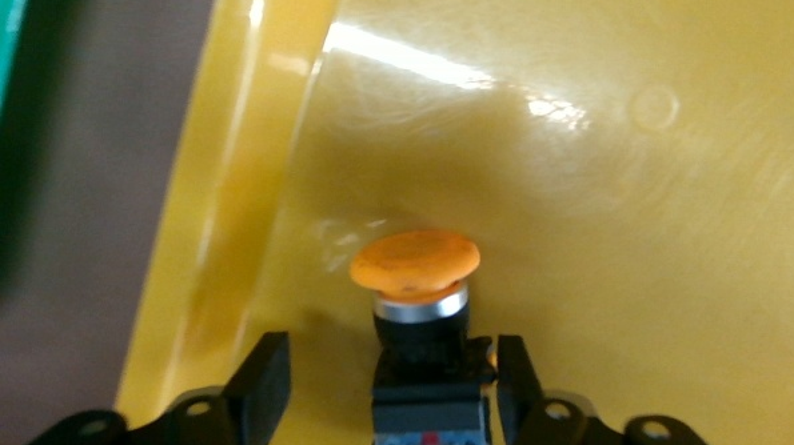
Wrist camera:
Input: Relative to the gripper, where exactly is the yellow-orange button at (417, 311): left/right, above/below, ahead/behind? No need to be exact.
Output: right: 7 millimetres / up: 21 millimetres / back: 12 millimetres
